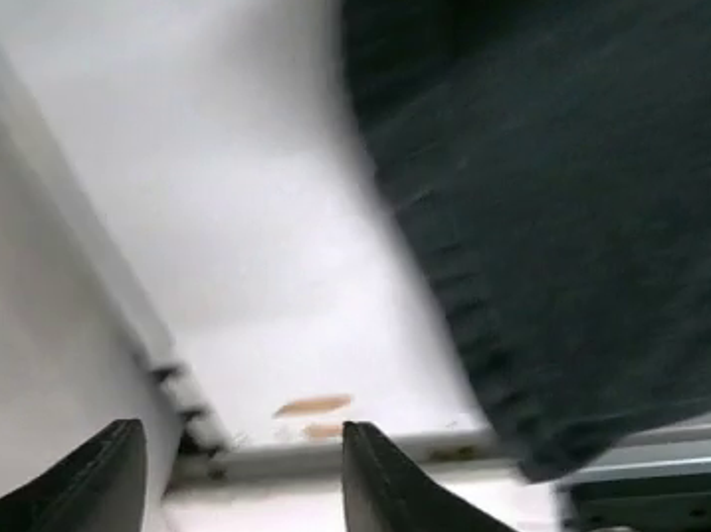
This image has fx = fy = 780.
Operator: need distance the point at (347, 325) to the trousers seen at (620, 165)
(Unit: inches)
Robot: 4 inches.
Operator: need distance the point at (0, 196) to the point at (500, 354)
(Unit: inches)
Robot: 7 inches.
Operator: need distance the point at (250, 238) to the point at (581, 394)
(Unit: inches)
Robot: 5 inches.
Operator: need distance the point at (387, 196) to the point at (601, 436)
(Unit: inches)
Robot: 5 inches.
